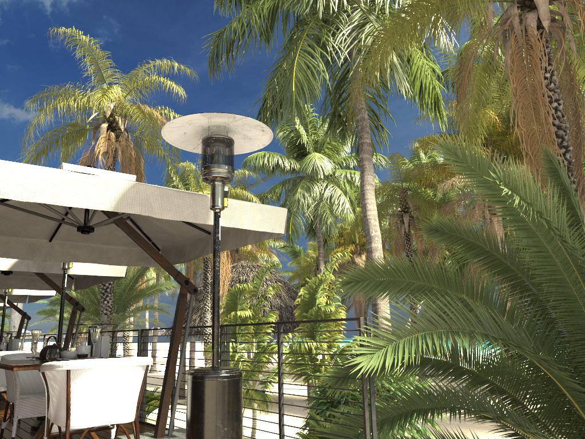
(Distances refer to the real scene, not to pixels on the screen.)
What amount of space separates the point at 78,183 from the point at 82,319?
1624 centimetres

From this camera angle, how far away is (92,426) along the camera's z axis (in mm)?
2933

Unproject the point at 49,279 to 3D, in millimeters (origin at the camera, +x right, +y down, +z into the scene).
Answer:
(-3378, 974, 7056)

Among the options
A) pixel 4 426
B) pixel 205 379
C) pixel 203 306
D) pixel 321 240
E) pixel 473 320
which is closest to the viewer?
pixel 205 379

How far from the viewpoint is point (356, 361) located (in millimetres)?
2996

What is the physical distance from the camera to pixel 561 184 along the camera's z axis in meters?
5.18

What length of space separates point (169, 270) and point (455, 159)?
8.93 feet

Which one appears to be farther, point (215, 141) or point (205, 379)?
point (215, 141)

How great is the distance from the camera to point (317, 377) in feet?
35.5

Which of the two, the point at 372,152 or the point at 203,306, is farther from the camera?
the point at 203,306

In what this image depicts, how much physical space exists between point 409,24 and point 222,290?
1556 cm

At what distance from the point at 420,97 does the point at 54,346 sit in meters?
13.2

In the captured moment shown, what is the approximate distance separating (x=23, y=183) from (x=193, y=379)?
1457 mm

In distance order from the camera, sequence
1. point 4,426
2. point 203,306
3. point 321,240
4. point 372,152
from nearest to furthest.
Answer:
point 4,426 → point 372,152 → point 203,306 → point 321,240

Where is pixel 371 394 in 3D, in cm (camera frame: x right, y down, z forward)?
(48, 112, 307)

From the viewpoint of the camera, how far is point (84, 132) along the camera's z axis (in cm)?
1867

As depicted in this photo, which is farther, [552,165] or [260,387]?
[260,387]

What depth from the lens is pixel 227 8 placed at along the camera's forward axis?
53.6ft

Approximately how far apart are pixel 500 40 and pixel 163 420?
809 cm

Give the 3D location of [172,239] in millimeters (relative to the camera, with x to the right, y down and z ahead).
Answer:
(-1280, 319, 5392)

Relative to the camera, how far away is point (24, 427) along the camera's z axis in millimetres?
5359

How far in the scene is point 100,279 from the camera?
7367mm

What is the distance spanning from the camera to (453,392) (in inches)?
154
